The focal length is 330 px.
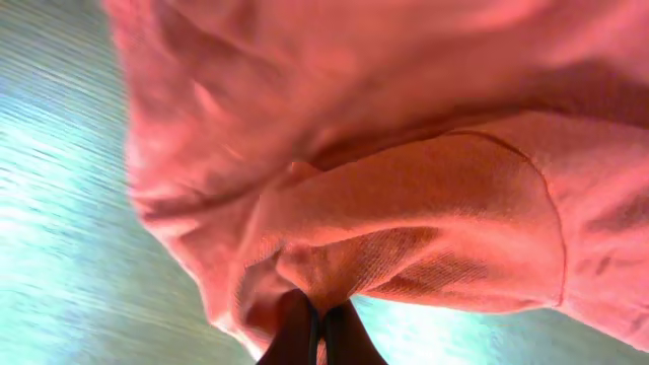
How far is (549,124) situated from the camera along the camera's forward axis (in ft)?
0.426

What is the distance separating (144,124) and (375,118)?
0.295 feet

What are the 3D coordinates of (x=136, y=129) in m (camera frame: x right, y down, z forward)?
(-0.073, -0.021, 0.127)

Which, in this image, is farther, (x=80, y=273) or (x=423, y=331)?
(x=423, y=331)

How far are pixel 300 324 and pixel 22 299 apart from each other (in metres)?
0.164

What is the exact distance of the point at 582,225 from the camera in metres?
0.143

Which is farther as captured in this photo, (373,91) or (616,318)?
(616,318)

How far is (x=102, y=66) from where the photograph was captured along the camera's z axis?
4.72 inches

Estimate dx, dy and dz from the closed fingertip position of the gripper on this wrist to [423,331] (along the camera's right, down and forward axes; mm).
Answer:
(53, 44, 78)

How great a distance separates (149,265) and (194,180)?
0.050 meters

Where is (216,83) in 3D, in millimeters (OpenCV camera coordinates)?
(-40, -37, 121)

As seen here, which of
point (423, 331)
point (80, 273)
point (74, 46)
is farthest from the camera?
point (423, 331)

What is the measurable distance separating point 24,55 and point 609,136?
225 millimetres

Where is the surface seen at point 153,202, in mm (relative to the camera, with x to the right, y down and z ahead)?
(-71, 8, 136)

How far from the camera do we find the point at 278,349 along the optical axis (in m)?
0.060

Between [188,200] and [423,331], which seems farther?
[423,331]

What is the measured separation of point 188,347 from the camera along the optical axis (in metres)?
0.169

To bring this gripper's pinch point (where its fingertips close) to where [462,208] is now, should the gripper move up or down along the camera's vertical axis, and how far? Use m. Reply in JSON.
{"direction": "up", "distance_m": 0.025}

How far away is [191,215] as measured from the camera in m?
0.137

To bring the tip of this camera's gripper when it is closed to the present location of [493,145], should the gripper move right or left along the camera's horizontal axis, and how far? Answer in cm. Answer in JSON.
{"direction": "right", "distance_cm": 6.7}

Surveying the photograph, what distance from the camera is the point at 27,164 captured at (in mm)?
131

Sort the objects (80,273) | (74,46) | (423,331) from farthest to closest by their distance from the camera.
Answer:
(423,331) → (80,273) → (74,46)

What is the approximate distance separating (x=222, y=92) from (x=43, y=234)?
0.341ft

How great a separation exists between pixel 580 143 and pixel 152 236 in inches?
7.25

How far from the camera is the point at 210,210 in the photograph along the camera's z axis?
0.448 feet

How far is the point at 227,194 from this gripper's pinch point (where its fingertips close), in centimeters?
6.3

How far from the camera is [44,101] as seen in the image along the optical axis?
123 mm
